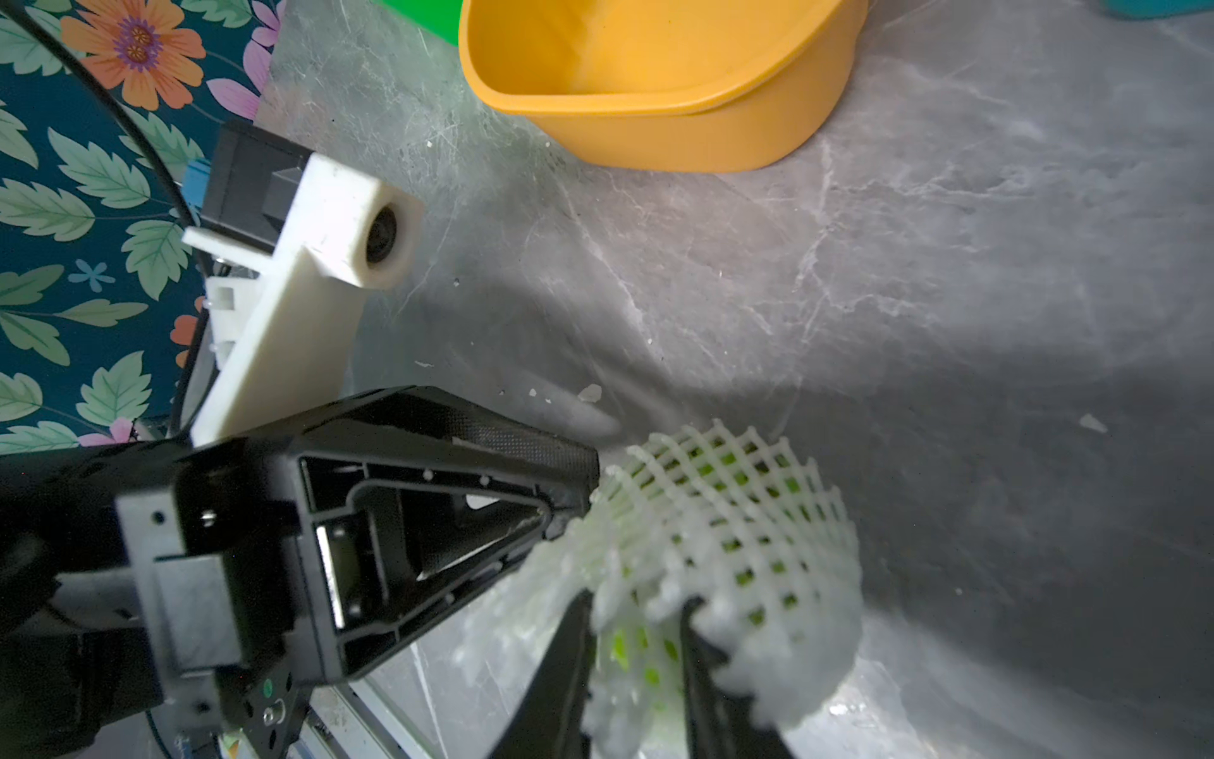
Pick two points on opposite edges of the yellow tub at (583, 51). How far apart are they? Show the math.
Actual size ≈ 14.3 cm
Edge pixels: (471, 86), (844, 86)
Apparent size = 844 − 471 = 373 px
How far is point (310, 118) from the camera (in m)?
0.383
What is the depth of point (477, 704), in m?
0.213
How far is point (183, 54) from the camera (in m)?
0.442
